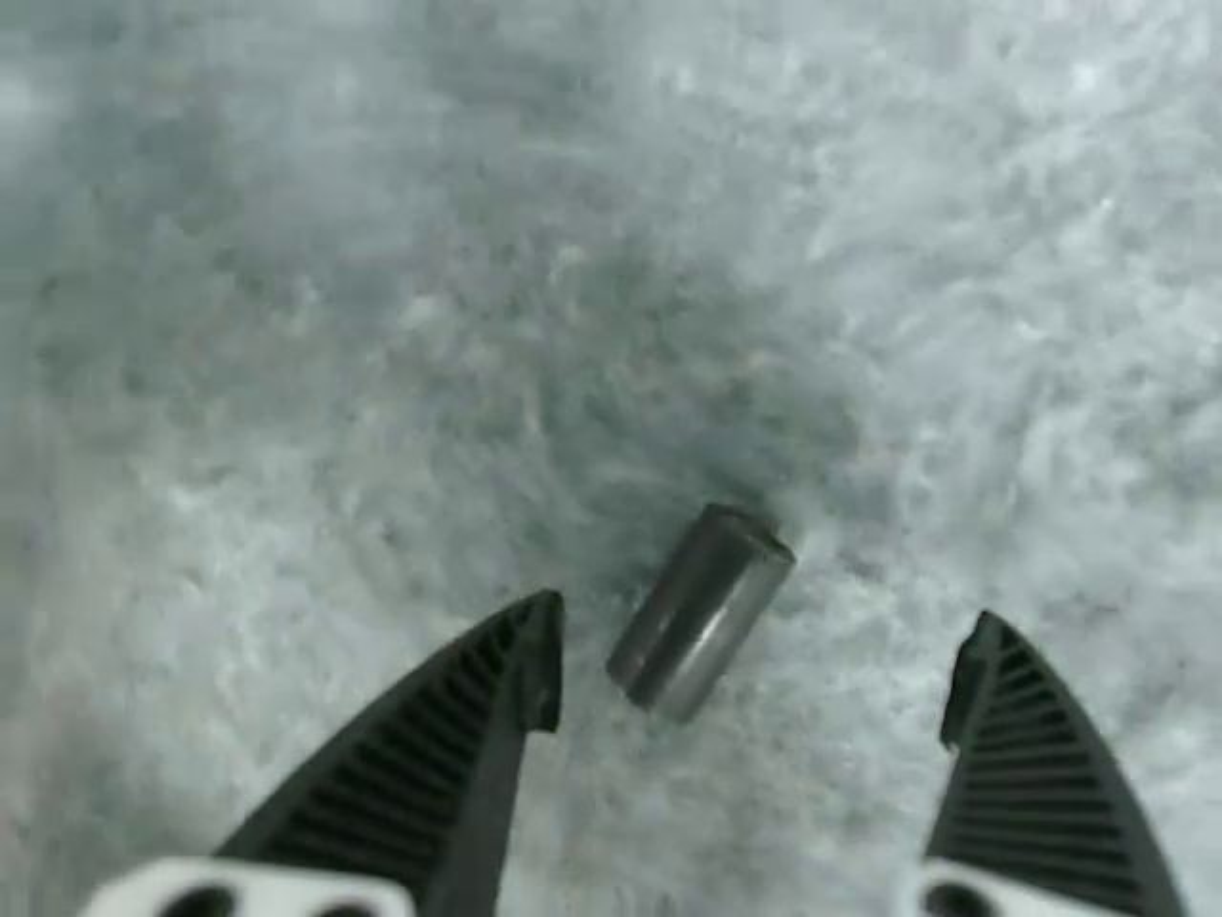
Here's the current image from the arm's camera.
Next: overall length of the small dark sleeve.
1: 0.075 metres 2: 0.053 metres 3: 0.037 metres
3

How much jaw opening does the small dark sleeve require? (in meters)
0.017 metres.

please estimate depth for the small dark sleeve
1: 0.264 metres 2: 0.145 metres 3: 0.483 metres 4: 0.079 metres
2

